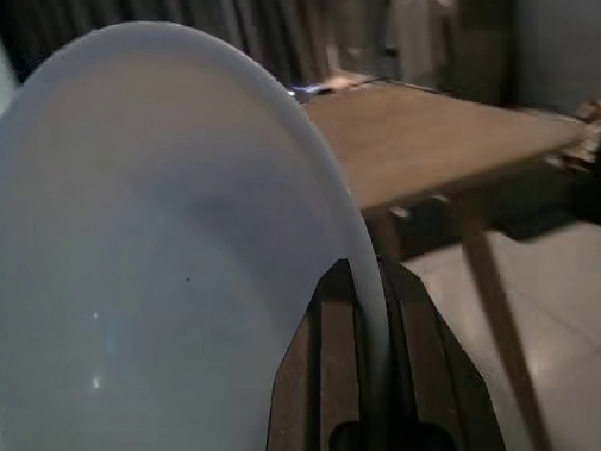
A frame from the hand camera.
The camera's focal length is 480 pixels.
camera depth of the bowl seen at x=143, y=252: 149 mm
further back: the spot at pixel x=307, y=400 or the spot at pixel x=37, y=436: The spot at pixel x=37, y=436
